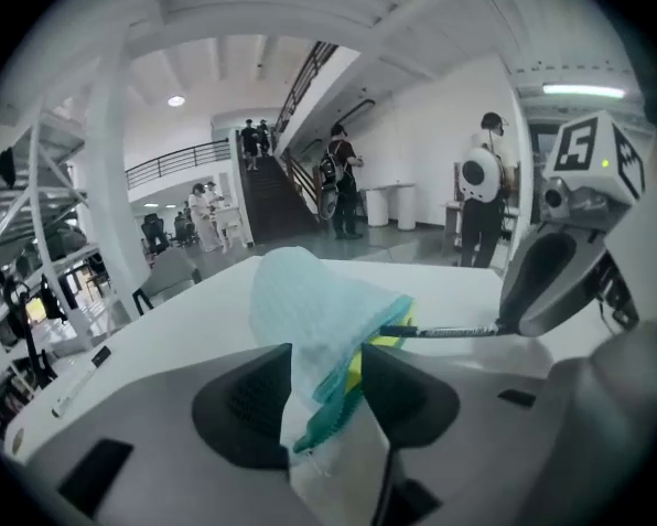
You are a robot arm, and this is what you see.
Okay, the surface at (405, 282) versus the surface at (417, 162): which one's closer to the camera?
the surface at (405, 282)

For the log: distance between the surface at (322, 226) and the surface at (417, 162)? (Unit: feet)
roughly 7.0 ft

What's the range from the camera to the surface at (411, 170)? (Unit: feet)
roughly 8.3 ft

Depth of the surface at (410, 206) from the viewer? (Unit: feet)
roughly 8.0 ft

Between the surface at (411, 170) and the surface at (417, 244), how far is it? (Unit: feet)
roughly 4.8 ft

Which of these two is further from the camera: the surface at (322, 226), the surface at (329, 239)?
the surface at (322, 226)

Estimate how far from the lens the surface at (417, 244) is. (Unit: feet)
roughly 6.8 ft

